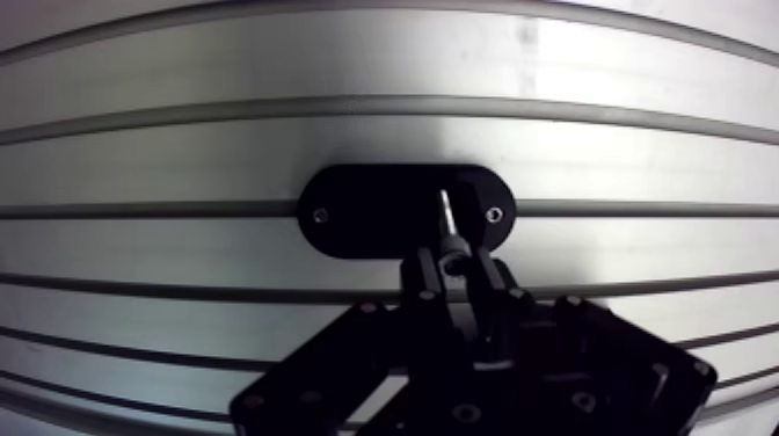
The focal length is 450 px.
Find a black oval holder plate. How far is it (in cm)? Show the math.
Position in the image: (358, 215)
Edges: (295, 211), (516, 211)
Size in the image = 516 - 295 = 221 px
Physical size: about 10.6 cm
Depth = focal length * physical size / size in the image = 450 * 10.6 / 221 = 21.6 cm
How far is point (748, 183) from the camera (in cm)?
20.6
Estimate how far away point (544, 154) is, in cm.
20.6
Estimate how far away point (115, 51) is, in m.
0.19
